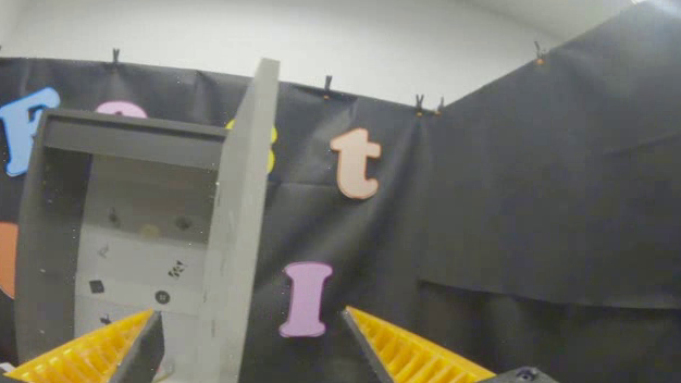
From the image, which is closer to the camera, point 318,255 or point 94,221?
point 94,221

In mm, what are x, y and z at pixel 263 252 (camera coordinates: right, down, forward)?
(-231, 220, 1054)

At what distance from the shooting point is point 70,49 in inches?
46.74

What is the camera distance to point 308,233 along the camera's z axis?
3.609ft

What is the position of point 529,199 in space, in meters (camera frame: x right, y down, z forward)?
(0.518, 0.030, 0.842)

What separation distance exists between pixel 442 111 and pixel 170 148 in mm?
1034

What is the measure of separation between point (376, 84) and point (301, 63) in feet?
1.213

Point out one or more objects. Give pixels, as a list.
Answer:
- shoe cabinet door [231,292]

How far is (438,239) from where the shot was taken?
1.149 metres

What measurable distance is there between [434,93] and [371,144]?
2.398 feet

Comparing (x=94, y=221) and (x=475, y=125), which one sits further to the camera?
(x=475, y=125)

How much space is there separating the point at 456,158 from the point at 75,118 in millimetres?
1085

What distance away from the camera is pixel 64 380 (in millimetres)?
66

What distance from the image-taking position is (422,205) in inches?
47.62

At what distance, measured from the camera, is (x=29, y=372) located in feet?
0.188

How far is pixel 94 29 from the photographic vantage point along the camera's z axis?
123.9cm

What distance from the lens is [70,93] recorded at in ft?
2.738
